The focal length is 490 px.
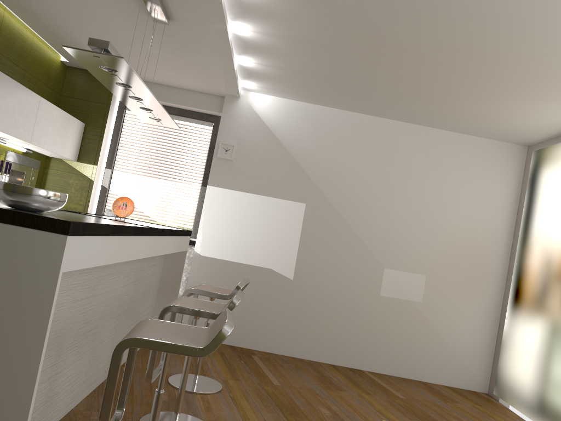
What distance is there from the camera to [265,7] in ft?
10.9

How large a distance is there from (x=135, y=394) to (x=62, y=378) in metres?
0.78

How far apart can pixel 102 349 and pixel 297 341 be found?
2463 millimetres

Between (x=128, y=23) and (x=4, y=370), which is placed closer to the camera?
(x=4, y=370)

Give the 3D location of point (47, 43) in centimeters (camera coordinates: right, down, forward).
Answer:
(-227, -163, 474)

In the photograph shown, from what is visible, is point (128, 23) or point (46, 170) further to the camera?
point (46, 170)

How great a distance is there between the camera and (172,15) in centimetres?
353

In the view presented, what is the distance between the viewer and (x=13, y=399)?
1.78m

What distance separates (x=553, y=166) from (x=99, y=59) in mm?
4301

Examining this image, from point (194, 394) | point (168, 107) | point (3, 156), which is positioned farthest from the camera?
point (168, 107)

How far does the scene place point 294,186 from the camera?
5.33 meters

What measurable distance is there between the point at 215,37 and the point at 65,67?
2.47m

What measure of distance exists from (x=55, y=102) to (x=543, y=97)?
4809 millimetres

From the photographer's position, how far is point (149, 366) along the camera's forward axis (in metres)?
2.71

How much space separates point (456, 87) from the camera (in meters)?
4.10

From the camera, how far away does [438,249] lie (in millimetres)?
5337

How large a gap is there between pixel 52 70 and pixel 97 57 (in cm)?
298

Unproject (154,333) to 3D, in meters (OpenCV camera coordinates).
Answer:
(-0.52, 0.50, 1.99)

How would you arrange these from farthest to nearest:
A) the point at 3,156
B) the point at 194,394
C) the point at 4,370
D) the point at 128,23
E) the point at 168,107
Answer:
the point at 168,107 > the point at 3,156 > the point at 128,23 > the point at 194,394 > the point at 4,370

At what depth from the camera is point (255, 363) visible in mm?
4670

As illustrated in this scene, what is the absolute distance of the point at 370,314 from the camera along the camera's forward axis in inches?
208

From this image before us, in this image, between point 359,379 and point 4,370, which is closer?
point 4,370

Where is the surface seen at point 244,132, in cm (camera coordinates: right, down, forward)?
(-40, -85, 534)
